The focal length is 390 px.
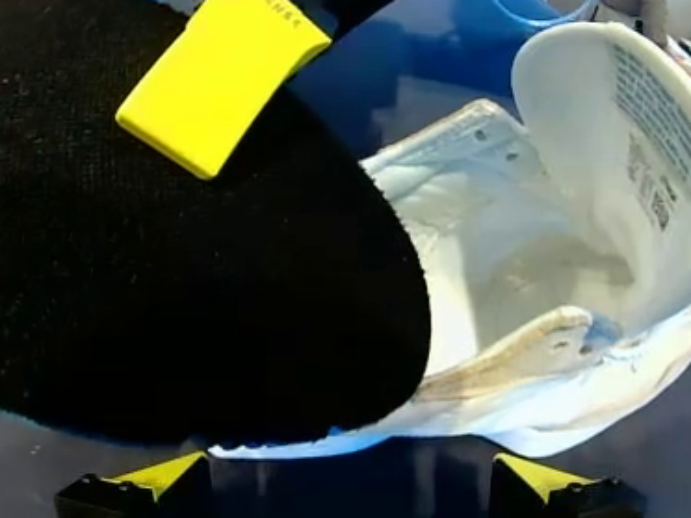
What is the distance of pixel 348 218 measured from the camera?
8.1 centimetres

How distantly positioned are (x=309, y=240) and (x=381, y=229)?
0.02 metres

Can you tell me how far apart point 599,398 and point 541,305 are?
49 millimetres

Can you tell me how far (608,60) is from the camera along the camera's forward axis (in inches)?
2.61

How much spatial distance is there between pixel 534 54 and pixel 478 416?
10.1 cm

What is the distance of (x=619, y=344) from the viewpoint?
0.09 m

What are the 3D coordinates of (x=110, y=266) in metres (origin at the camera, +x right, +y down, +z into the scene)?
(-0.032, 0.000, 0.047)

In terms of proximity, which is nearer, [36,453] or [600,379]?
[600,379]

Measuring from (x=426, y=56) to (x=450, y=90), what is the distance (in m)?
0.06

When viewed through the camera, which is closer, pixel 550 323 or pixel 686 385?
pixel 550 323

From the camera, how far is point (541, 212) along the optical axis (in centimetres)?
14.2

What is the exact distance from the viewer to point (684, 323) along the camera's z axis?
138mm

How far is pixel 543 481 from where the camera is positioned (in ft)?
0.25

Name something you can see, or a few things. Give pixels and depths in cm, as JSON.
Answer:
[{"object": "insole", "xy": [97, 208], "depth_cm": 4.8}, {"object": "shoe", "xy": [545, 266], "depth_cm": 15.8}]

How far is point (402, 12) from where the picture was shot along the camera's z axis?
41.3 cm

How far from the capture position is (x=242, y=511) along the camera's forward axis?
0.484 feet

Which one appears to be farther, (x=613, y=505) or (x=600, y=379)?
(x=600, y=379)

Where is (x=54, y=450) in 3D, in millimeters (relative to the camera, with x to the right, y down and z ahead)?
(-163, 98, 153)
